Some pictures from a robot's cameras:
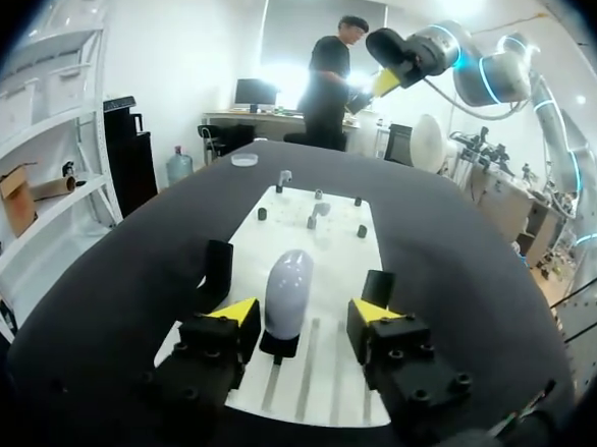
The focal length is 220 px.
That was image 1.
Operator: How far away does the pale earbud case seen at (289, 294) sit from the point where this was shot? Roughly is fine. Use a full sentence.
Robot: The z-distance from the camera to the pale earbud case seen at (289, 294) is 10 centimeters.
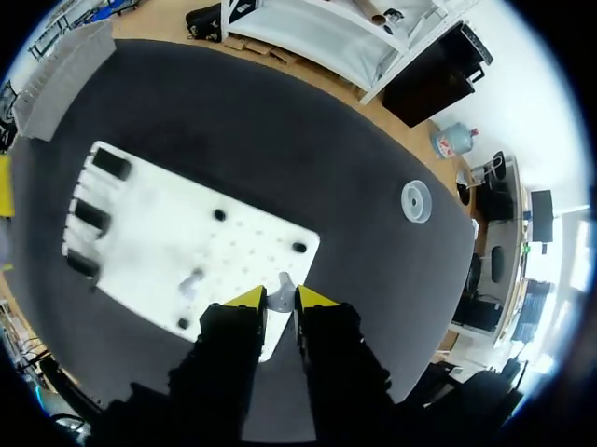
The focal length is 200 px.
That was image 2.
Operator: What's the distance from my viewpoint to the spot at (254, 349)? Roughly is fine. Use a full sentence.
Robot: By my estimate, the spot at (254, 349) is 8 centimeters from the camera.
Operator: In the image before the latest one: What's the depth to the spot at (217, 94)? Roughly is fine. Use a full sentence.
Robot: The spot at (217, 94) sits 212 centimeters from the camera.
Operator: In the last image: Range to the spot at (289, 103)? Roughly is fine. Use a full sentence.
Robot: Seen from the camera, the spot at (289, 103) lies at a depth of 21 centimeters.
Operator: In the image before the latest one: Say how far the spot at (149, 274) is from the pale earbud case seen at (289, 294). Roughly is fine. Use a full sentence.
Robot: The actual distance between the spot at (149, 274) and the pale earbud case seen at (289, 294) is close to 16 centimeters.
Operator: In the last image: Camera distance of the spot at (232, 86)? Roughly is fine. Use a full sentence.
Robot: Relative to the camera, the spot at (232, 86) sits at a depth of 19 centimeters.
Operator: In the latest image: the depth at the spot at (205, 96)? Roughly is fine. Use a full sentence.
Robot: Measured from the camera, the spot at (205, 96) is 19 centimeters away.
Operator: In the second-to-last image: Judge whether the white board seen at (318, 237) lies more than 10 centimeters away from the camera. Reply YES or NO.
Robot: YES
